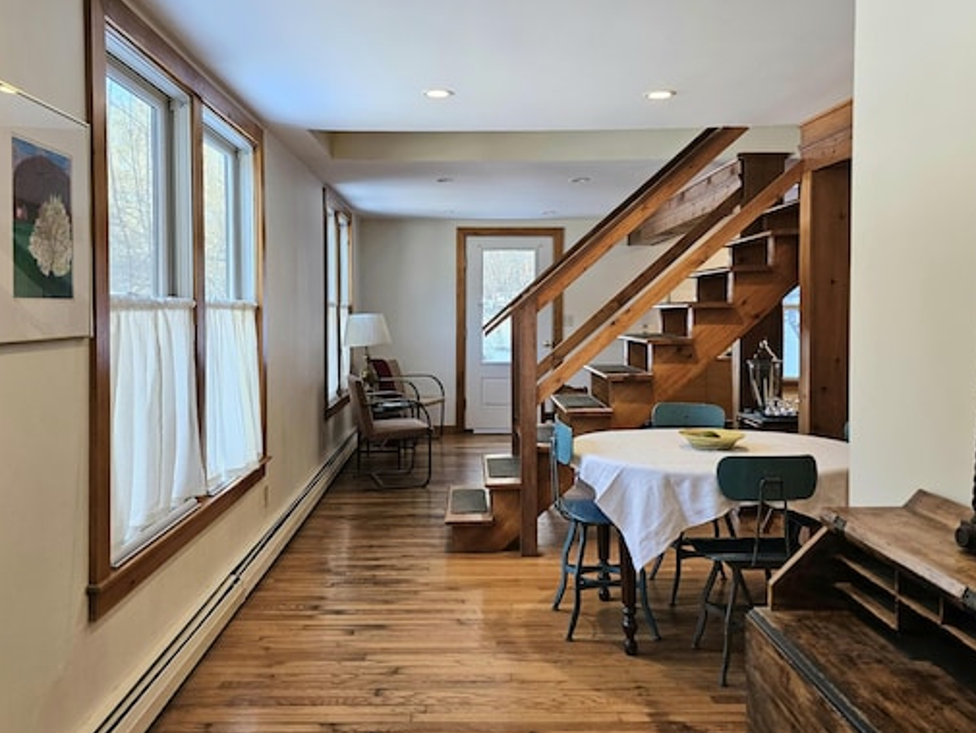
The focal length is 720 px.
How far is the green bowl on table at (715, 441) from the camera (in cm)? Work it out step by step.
Edges: (680, 434), (743, 435)
True size ≈ 26.6 cm
Size in pixels = √((743 − 680)² + (435 − 434)²) = 63 px
Distance from the camera = focal length × true size ÷ size in pixels = 720 × 26.6 ÷ 63 = 304.0 cm
